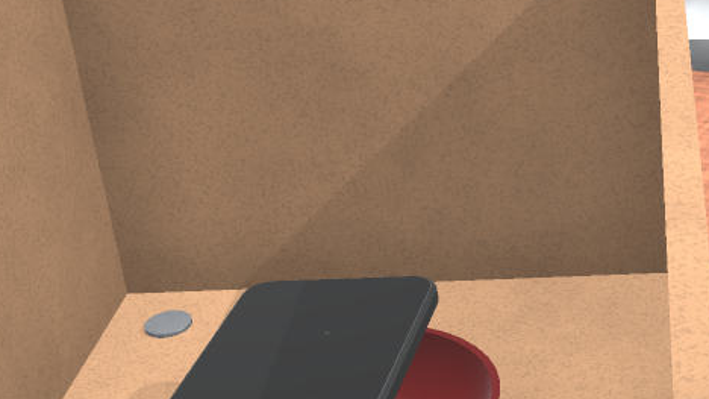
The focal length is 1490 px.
The camera is separated from the coin at (x=168, y=323) by 64.7 centimeters.
The camera is separated from the spot at (x=314, y=17) by 60.9 centimeters.
The camera is separated from the spot at (x=421, y=241) by 64.6 centimeters.
The camera is separated from the spot at (x=508, y=44) by 60.0 centimeters.
The camera is separated from the spot at (x=232, y=179) by 64.8 centimeters.
The camera is separated from the spot at (x=302, y=152) by 63.7 centimeters.
The camera is separated from the spot at (x=500, y=85) by 60.8 centimeters.
